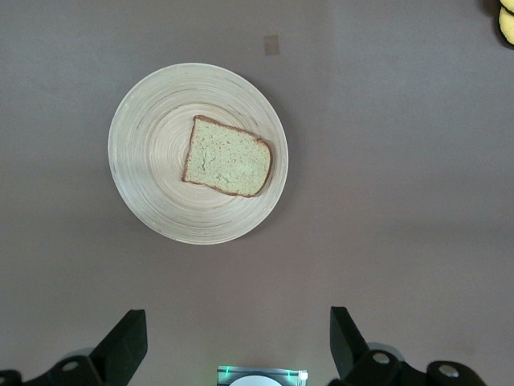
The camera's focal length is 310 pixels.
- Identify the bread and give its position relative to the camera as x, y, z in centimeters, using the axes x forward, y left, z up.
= (52.0, 5.4, 6.5)
